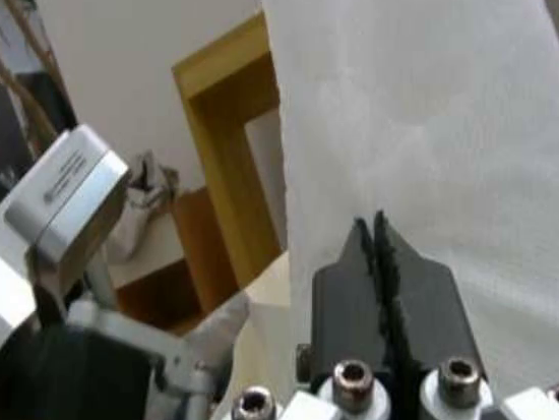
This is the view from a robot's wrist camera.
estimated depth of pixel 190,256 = 2.0 m
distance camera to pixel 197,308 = 2.1 m
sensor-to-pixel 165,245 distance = 2.0 m
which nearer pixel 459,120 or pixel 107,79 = pixel 459,120
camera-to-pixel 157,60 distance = 2.4 m
